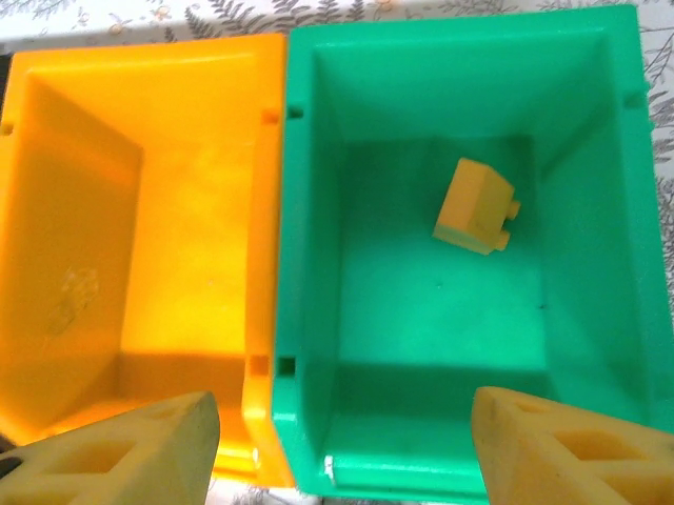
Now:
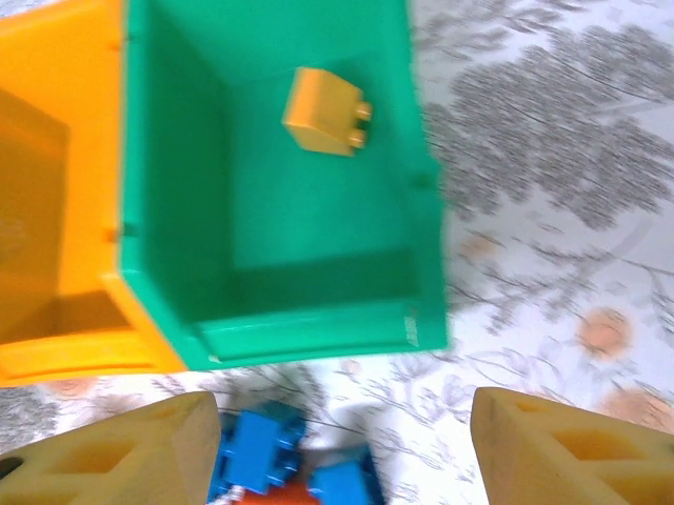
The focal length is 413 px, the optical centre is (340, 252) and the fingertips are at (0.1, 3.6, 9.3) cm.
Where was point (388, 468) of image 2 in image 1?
out of view
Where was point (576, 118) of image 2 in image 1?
out of view
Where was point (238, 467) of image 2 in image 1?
out of view
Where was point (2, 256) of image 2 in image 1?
[74, 314]
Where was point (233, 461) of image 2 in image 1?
out of view
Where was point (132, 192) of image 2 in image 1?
[291, 317]
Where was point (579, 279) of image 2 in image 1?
out of view
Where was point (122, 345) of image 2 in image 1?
[233, 454]
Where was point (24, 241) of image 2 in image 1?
[96, 293]
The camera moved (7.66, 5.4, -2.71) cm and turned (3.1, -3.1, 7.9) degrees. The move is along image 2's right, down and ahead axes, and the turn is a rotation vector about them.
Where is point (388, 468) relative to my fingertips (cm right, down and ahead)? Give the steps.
Match in image 1: out of view, so can't triangulate
Depth ≈ 19.4 cm
Right of the camera ≈ 2.3 cm
Down from the camera ≈ 10.3 cm
From the fingertips = (right, down, depth) − fingertips = (2.3, 10.3, 19.4) − (0.1, 3.6, 9.3) = (2.2, 6.7, 10.1) cm
Between the fingers? no
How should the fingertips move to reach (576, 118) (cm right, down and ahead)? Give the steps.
Match in image 1: out of view, so can't triangulate
Depth ≈ 20.4 cm
Right of the camera ≈ 11.8 cm
Down from the camera ≈ -6.7 cm
From the fingertips = (right, down, depth) − fingertips = (11.8, -6.7, 20.4) − (0.1, 3.6, 9.3) = (11.7, -10.3, 11.1) cm
Between the fingers? no
